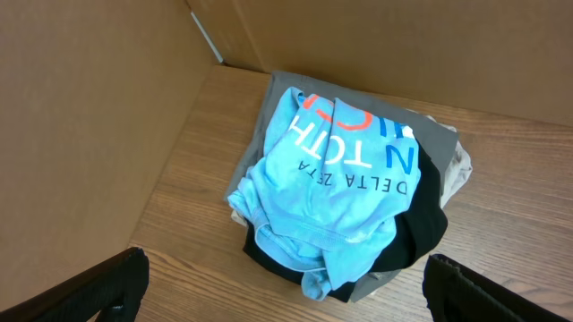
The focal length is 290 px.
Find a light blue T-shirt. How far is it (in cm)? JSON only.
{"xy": [320, 196], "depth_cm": 33.0}
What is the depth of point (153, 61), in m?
0.456
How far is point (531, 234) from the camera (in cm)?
41.0
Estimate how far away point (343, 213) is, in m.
0.313
